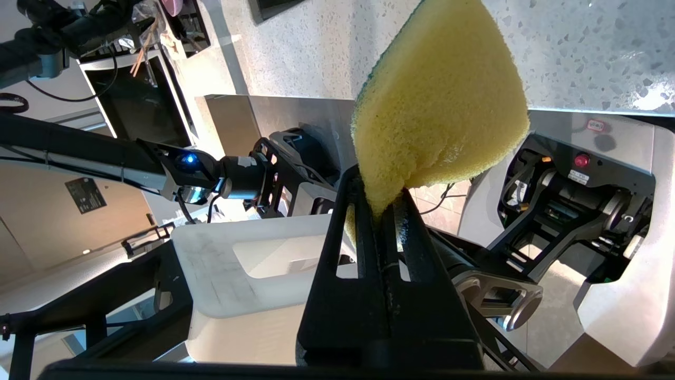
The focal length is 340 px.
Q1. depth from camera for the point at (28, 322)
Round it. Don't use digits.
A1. Twelve inches

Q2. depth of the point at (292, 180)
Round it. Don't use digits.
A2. Twenty-five inches

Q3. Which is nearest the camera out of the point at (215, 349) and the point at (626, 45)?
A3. The point at (626, 45)

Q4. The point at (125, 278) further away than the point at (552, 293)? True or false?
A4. False

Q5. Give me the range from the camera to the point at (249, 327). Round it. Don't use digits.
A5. Eleven inches

